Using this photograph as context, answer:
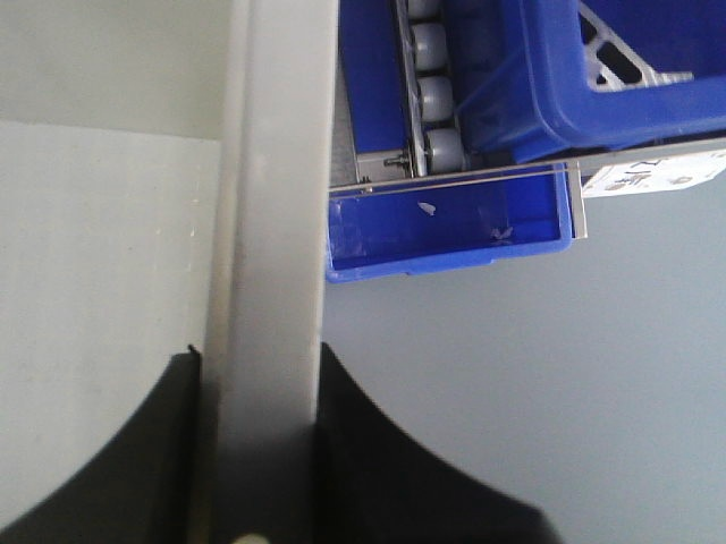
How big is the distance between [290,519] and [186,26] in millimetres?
182

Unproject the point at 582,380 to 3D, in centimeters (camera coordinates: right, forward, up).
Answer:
(41.7, 107.0, -24.1)

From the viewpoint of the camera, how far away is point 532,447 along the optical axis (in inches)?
41.25

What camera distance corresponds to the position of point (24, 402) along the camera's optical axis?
29.8 centimetres

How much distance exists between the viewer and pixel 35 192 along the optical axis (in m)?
0.293

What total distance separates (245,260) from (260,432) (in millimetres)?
27

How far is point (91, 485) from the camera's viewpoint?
70 millimetres

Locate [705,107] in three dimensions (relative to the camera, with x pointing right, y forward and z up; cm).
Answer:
(13.9, 23.0, 6.0)

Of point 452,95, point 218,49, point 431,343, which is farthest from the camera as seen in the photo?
point 431,343

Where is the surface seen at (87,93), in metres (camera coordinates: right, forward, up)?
(-0.128, 0.264, 0.075)

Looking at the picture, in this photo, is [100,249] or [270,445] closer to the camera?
[270,445]

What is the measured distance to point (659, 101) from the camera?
228 mm

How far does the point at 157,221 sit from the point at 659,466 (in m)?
1.110

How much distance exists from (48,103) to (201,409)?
0.802 feet

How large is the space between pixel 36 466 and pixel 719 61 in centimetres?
48.1

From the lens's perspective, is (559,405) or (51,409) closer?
(51,409)

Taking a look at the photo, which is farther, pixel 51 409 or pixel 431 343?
pixel 431 343

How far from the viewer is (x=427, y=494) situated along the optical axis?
66 mm

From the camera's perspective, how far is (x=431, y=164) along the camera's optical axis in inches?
14.46

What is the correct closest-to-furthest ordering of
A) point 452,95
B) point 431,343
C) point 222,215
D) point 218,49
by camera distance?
point 222,215
point 218,49
point 452,95
point 431,343

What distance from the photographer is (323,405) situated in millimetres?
90

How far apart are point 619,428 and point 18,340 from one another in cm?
106.0

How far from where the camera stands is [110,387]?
0.300 metres
